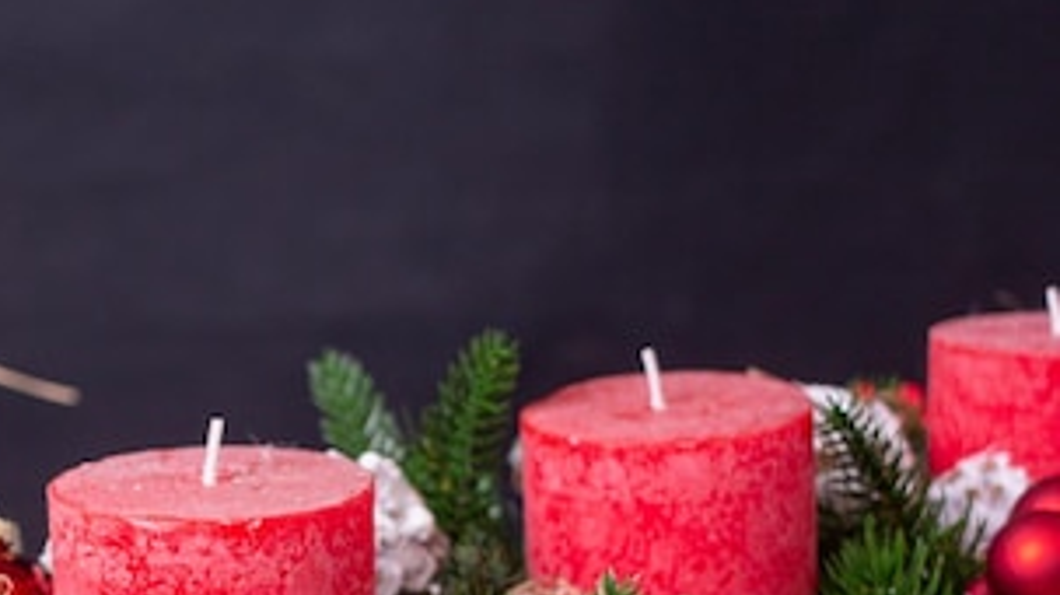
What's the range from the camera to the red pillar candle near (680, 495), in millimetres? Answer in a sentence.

By my estimate, the red pillar candle near (680, 495) is 809 mm from the camera.

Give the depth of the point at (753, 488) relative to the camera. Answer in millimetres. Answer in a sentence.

The point at (753, 488) lies at roughly 811 mm from the camera.

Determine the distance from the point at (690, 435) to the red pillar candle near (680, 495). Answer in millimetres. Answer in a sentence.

The distance from the point at (690, 435) to the red pillar candle near (680, 495) is 13 mm.

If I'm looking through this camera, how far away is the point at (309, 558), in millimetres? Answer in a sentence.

From the lens, the point at (309, 558) is about 766 mm away.

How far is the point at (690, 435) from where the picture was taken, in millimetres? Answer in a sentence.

The point at (690, 435) lies at roughly 810 mm from the camera.

